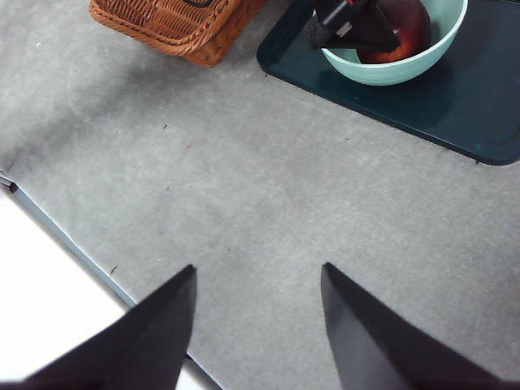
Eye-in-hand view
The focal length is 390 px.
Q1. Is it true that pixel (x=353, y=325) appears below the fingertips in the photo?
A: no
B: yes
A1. B

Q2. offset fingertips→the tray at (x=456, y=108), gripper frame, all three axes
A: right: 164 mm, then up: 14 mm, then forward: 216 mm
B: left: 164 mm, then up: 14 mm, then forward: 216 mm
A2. A

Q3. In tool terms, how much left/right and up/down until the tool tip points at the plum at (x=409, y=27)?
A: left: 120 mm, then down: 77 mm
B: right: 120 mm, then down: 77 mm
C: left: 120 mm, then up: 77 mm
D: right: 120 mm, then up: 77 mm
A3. D

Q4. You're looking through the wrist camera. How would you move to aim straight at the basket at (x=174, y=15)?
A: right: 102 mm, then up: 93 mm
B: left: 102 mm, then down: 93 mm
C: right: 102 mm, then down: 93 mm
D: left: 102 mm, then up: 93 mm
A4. D

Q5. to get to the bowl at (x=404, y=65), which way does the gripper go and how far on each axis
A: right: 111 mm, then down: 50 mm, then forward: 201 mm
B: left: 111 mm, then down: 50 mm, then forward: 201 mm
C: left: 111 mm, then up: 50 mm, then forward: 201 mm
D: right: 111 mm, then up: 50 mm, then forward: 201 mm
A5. D

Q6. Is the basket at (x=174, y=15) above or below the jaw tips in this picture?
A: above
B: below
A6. A

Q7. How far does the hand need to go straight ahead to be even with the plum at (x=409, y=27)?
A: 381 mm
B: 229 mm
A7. B

